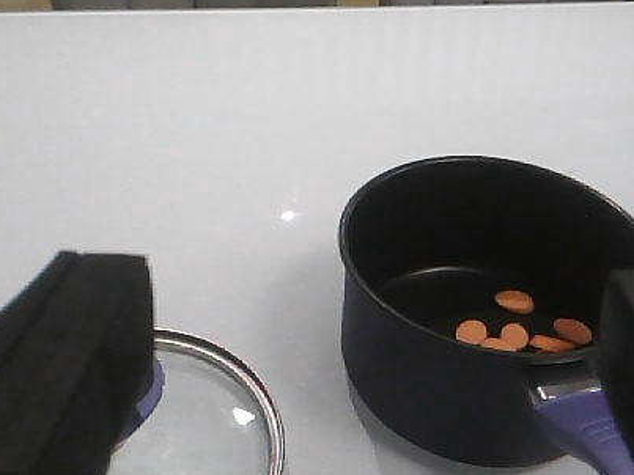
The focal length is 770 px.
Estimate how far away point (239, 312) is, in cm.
47.5
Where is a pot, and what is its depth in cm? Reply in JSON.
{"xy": [441, 233], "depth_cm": 50.6}
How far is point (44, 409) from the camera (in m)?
0.075
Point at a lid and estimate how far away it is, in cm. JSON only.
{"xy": [197, 474], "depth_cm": 37.8}
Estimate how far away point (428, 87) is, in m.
0.774
